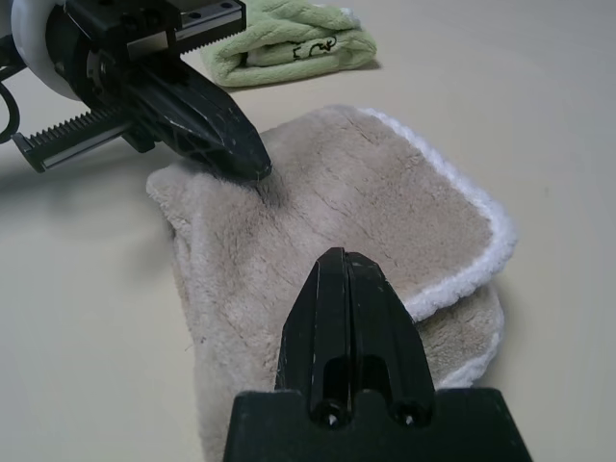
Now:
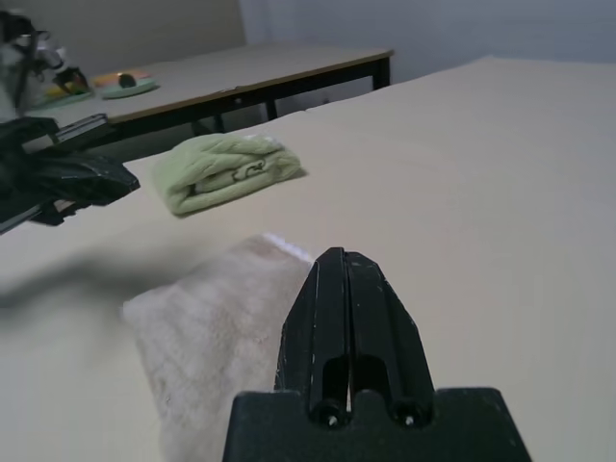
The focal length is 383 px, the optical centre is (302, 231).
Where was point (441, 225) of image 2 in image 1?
[543, 164]
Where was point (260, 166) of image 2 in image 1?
[328, 46]
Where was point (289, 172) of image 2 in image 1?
[360, 60]
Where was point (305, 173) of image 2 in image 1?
[377, 66]
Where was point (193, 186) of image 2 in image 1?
[246, 55]
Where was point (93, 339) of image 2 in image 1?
[116, 218]
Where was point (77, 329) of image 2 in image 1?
[98, 203]
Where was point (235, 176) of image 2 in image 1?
[296, 53]
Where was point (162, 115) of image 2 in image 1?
out of view
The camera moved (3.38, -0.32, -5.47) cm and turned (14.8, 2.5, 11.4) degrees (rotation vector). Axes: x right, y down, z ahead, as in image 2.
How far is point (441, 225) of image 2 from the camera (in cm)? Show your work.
In image 1: (543, 164)
Lens distortion: small
Without the rotation = (543, 164) rotated by (-14.8, -2.5, -11.4) degrees = (507, 221)
Disparity in x = 507 - 441 = 66 px
Pixels from centre = 507 - 302 = 205 px
Depth = (focal length * move right - pixels from centre * move ahead) / disparity = (383 * 3.38 - 205 * (-5.47)) / 66 = (1294.54 - (-1121.35)) / 66 = 2415.89 / 66 = 36.6 cm
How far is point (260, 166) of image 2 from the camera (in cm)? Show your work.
In image 1: (328, 46)
Lens distortion: small
Without the rotation = (328, 46) rotated by (-14.8, -2.5, -11.4) degrees = (285, 156)
Disparity in x = 285 - 260 = 25 px
Pixels from centre = 285 - 302 = -17 px
Depth = (focal length * move right - pixels from centre * move ahead) / disparity = (383 * 3.38 - (-17) * (-5.47)) / 25 = (1294.54 - 92.99) / 25 = 1201.55 / 25 = 48.1 cm
